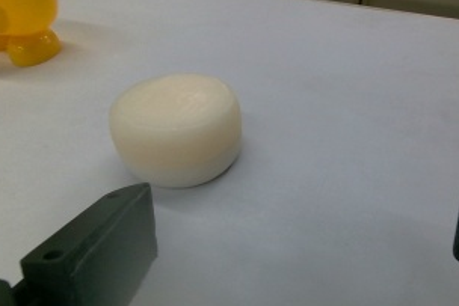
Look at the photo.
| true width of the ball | 6.3 cm |
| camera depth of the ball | 14.9 cm |
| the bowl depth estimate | 24.6 cm |
